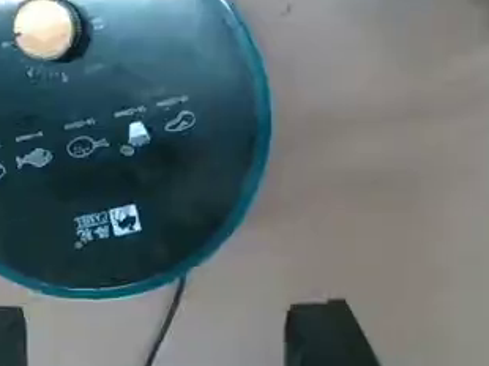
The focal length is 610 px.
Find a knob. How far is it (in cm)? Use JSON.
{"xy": [44, 29], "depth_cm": 31.4}
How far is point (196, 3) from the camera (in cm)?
33.0
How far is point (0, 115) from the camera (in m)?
0.342
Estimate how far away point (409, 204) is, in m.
0.602
